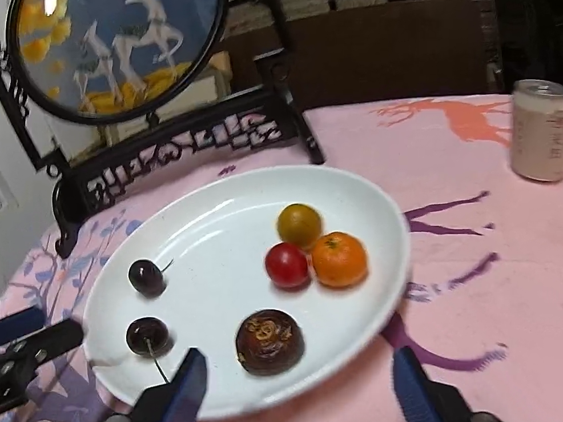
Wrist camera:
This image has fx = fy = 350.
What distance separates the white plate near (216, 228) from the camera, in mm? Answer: ~330 mm.
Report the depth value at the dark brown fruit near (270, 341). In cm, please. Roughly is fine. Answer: ~19 cm.
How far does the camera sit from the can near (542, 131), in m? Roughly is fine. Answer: ~0.24 m.
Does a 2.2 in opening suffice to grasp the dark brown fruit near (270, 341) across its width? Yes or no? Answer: Yes.
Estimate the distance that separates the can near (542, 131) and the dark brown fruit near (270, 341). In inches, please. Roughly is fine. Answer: ~11 in.
